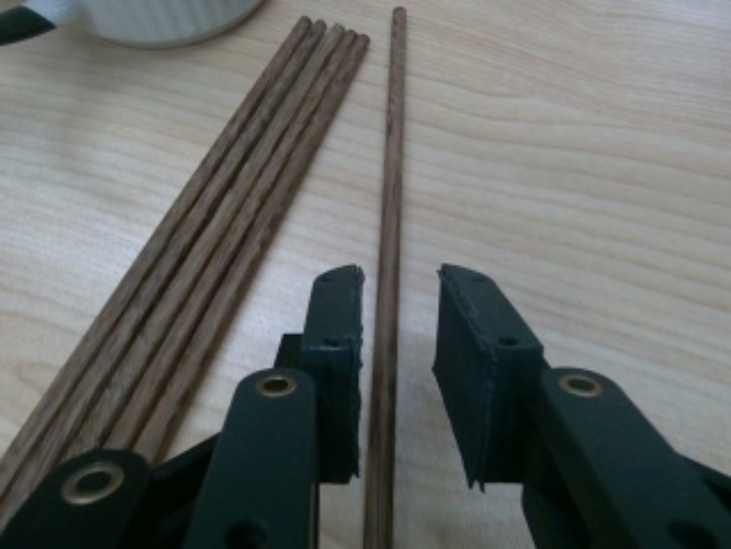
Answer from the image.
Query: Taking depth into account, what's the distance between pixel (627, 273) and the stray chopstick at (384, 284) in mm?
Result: 66 mm
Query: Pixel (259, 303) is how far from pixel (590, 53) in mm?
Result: 139 mm
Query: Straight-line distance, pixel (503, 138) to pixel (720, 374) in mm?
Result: 86 mm
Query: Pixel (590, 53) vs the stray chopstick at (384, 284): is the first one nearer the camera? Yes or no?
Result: no
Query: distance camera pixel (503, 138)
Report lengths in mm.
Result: 154 mm
